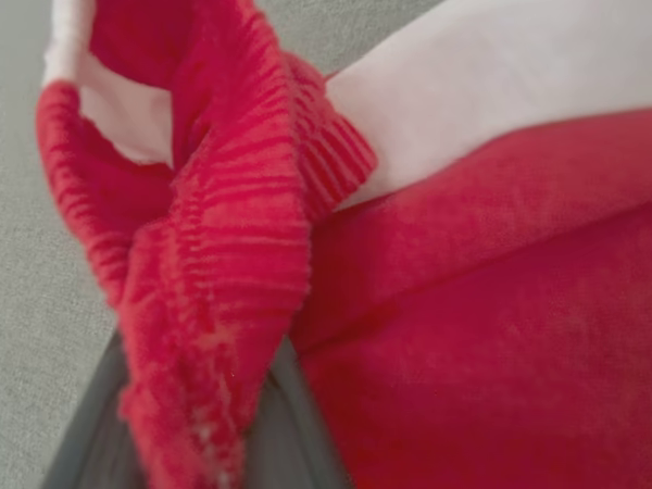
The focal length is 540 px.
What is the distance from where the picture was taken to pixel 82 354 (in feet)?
0.718

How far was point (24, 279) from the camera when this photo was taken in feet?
0.873

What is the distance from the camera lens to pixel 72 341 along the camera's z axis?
8.87 inches

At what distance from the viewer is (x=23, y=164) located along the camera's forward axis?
315 millimetres

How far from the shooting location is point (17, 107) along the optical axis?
14.01 inches

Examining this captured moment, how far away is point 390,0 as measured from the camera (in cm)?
19.2
